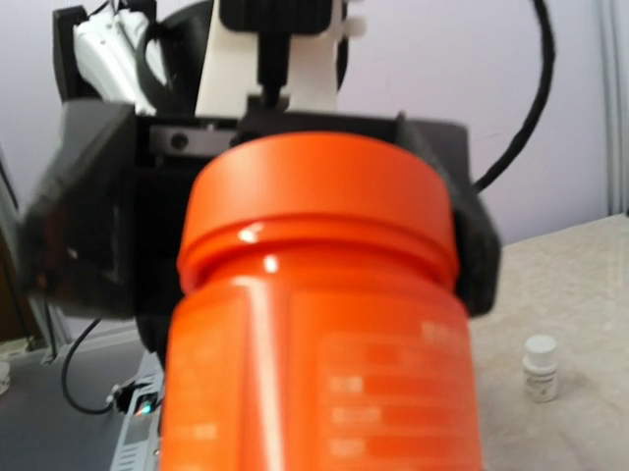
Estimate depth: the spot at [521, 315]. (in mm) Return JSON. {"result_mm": 598}
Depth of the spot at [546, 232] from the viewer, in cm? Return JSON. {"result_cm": 87.6}
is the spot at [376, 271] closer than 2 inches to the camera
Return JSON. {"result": false}
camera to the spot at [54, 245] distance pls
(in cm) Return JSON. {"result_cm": 8.8}
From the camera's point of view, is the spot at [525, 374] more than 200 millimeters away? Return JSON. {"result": true}
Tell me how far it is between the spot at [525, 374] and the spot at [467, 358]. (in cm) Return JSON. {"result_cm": 43.8}
